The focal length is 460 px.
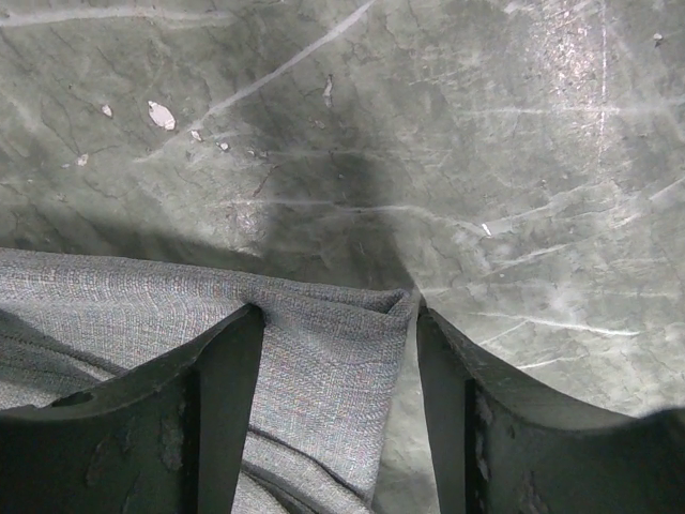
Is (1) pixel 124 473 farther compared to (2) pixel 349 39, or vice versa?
(2) pixel 349 39

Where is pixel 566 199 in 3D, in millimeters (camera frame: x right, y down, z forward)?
(65, -16, 130)

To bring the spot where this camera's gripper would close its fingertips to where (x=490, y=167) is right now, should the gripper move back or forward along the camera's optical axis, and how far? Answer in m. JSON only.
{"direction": "back", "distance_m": 0.021}

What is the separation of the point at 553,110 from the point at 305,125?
0.218 feet

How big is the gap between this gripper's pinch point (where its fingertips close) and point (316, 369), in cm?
2.3

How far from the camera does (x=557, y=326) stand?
5.86 inches

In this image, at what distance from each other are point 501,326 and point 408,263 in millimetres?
39

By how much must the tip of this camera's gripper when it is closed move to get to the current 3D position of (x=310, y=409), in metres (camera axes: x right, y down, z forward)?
(-0.010, 0.036, 0.015)

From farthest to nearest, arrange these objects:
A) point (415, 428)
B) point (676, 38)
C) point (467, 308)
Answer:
point (415, 428), point (467, 308), point (676, 38)

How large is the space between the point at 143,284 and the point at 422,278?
0.285 ft

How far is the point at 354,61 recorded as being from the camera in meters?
0.119

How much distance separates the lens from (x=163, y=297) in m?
0.147

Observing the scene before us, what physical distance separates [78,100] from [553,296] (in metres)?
0.151

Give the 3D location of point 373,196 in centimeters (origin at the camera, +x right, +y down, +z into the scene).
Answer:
(0.9, -1.8, 13.4)

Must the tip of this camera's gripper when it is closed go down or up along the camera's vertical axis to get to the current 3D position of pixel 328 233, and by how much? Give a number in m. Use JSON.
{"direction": "up", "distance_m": 0.025}

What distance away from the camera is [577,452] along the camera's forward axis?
0.145ft

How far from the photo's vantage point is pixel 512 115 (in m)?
0.122

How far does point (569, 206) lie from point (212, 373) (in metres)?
0.106

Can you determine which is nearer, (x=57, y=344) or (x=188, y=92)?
(x=188, y=92)

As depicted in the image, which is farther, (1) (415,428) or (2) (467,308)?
(1) (415,428)

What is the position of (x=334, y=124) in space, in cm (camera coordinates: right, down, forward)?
(-0.2, -3.6, 12.6)

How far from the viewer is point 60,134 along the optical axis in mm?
133

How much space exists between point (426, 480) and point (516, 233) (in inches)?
4.33

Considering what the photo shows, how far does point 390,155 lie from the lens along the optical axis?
12.9 cm

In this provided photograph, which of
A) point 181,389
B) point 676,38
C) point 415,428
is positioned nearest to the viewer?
point 181,389

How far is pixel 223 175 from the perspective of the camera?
135 millimetres

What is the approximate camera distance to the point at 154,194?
13.9cm
